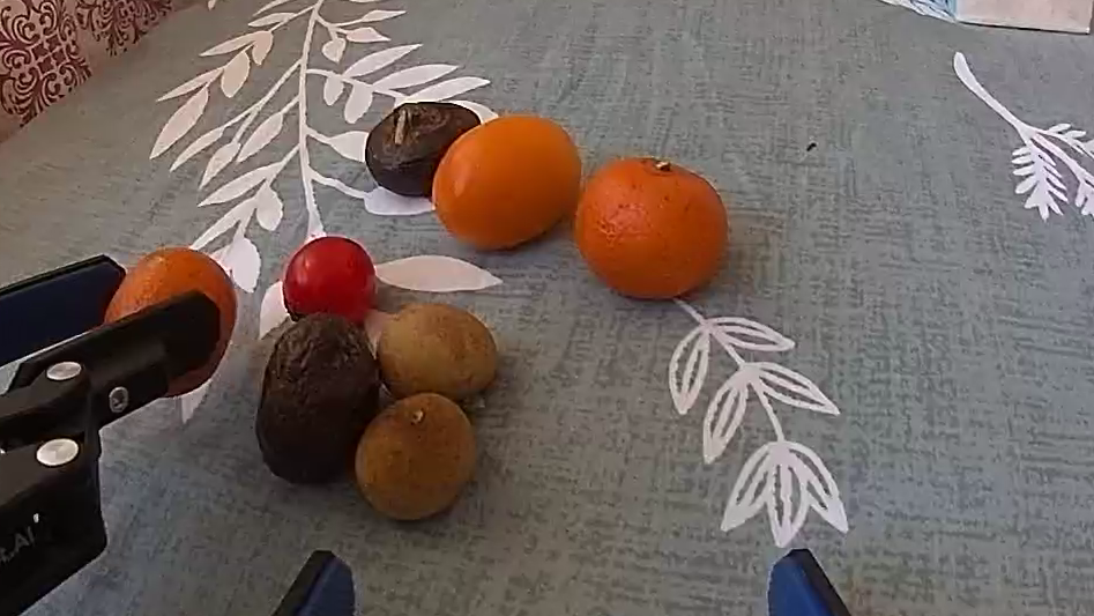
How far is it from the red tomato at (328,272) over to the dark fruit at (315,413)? Somewhere around 2.0 inches.
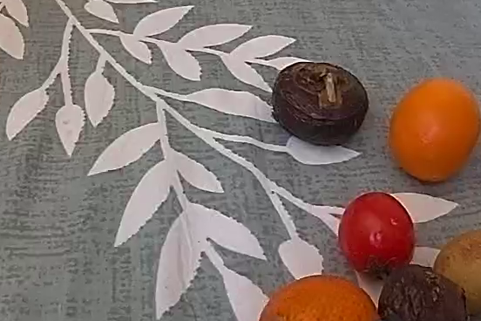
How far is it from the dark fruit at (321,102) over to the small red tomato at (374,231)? Somewhere around 2.5 inches.
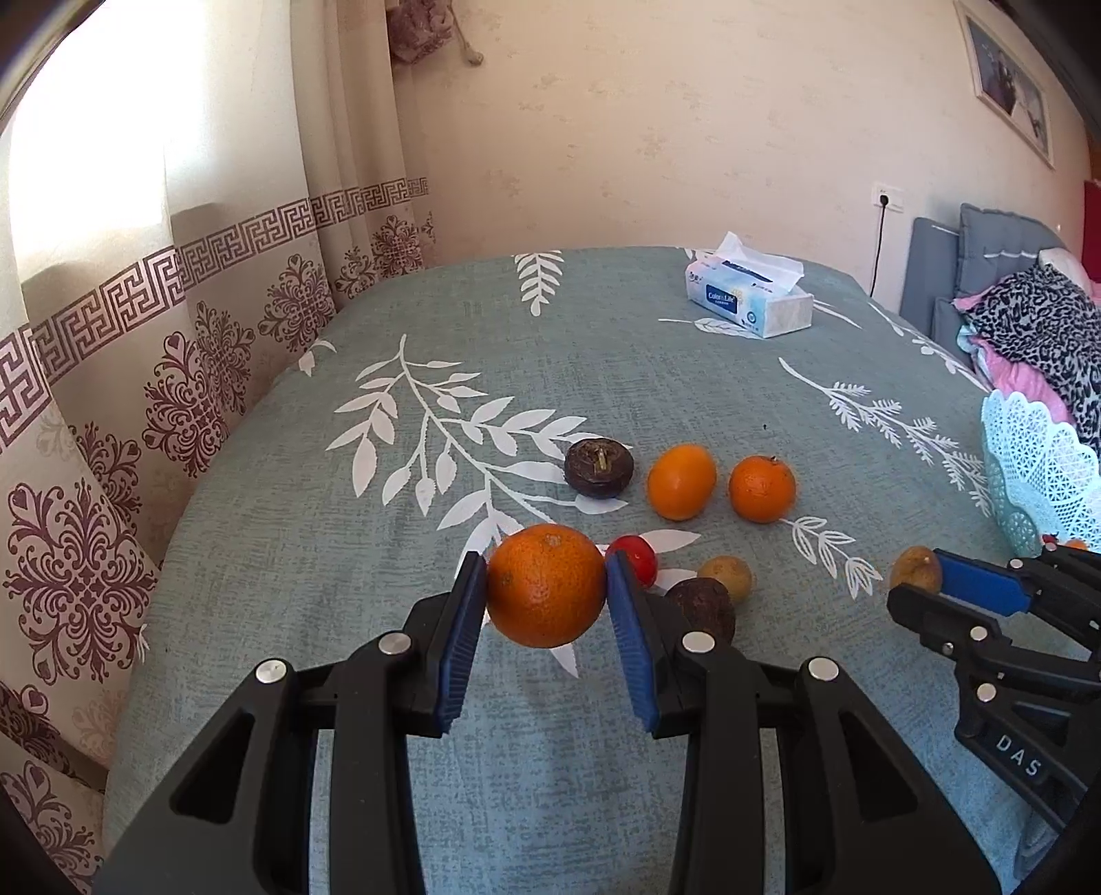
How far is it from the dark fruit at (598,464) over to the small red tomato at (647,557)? Somewhere around 2.6 inches.
